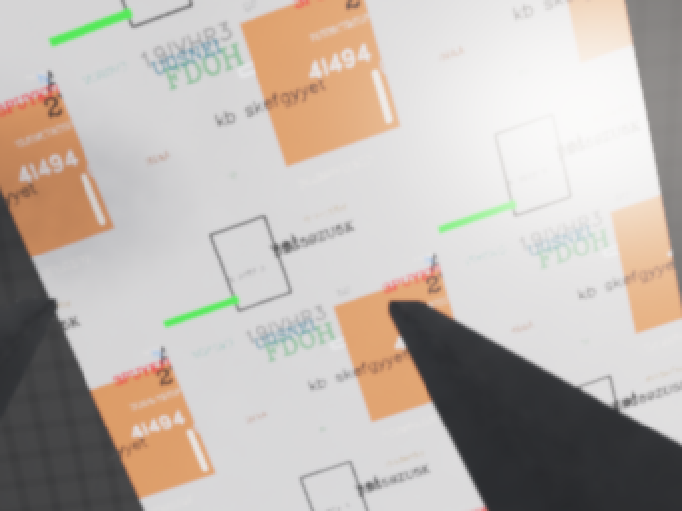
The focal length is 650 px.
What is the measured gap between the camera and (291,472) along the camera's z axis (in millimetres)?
247

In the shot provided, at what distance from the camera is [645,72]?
0.231 meters

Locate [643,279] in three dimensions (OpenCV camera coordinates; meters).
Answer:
(0.105, 0.008, 0.252)

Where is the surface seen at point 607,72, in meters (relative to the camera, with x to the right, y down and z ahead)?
(0.085, -0.060, 0.228)

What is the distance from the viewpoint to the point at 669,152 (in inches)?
9.46

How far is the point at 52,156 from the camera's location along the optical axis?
0.197 meters

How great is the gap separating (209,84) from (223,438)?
0.128 meters

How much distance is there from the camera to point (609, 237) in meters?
0.245

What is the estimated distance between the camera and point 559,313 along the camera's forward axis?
0.250 meters

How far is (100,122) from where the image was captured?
19.8 centimetres

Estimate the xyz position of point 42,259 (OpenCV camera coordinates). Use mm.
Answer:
(-101, 2, 206)

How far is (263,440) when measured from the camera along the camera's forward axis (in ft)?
0.790

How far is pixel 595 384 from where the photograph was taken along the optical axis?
26.1 cm
